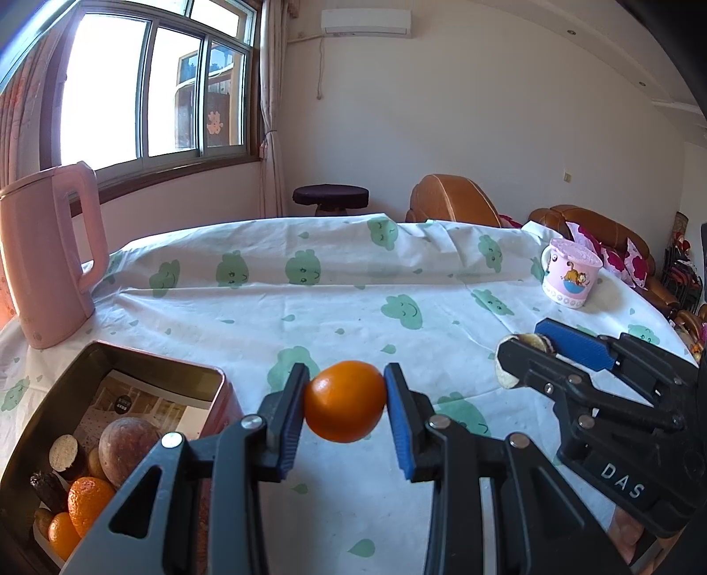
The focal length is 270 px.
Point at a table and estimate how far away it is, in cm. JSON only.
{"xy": [336, 292], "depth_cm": 31.7}
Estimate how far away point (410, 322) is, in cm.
27.6
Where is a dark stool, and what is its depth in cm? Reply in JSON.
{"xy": [330, 197], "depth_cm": 185.2}
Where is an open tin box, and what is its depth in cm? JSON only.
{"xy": [146, 363], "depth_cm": 15.5}
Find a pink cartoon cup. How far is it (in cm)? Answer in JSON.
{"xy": [570, 277], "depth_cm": 29.7}
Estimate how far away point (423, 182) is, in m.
1.593
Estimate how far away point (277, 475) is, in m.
0.064
